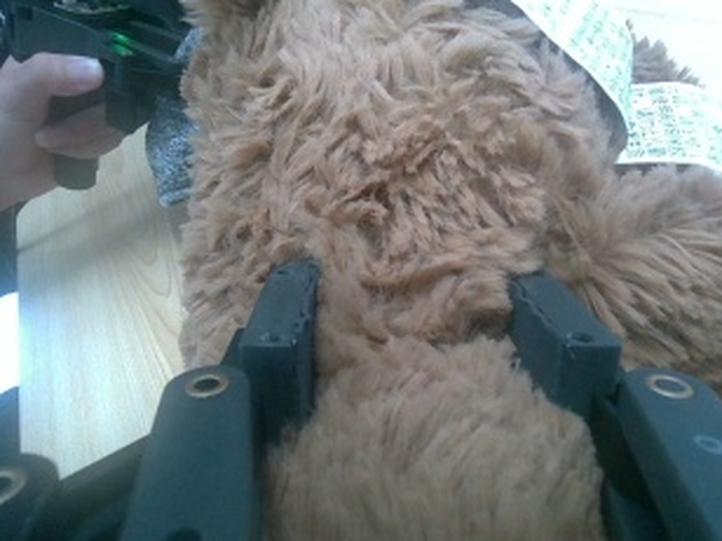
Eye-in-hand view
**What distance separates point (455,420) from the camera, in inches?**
3.2 in

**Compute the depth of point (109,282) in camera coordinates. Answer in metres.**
0.331 m

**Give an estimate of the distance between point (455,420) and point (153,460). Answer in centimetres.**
4.5 cm

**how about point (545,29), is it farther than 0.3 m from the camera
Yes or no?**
no

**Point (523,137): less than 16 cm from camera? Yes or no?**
yes

